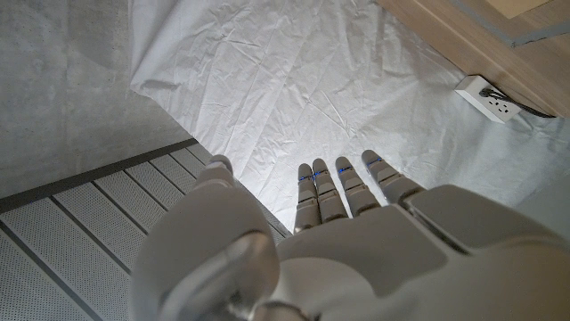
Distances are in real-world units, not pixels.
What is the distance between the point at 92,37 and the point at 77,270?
1054 millimetres

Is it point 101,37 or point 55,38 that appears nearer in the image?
point 55,38

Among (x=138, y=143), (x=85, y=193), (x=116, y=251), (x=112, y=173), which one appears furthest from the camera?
(x=138, y=143)

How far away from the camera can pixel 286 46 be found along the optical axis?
723 millimetres

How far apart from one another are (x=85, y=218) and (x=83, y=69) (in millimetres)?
762

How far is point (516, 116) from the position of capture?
0.56 metres

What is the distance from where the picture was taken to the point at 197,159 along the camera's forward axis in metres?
2.00

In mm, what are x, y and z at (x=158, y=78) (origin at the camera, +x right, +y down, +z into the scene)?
(-653, -429, 1007)

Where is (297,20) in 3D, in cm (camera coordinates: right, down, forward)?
(3.8, -47.8, 68.8)

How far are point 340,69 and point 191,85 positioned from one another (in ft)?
2.27

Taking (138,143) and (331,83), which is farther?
(138,143)

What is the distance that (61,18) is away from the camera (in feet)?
2.65

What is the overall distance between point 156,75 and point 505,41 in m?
1.26

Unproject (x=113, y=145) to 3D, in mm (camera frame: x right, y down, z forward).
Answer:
(-1213, -159, 1386)

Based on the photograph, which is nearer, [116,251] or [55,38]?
[55,38]

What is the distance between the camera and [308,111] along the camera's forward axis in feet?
2.50

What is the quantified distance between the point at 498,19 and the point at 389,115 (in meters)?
0.34

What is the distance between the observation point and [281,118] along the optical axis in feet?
2.66

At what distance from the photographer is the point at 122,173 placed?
1.47 m

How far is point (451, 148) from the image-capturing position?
24.88 inches

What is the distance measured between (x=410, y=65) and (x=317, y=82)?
0.29 metres

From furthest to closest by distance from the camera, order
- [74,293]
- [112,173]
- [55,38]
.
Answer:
1. [112,173]
2. [74,293]
3. [55,38]

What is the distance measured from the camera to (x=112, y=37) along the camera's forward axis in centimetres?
99.2
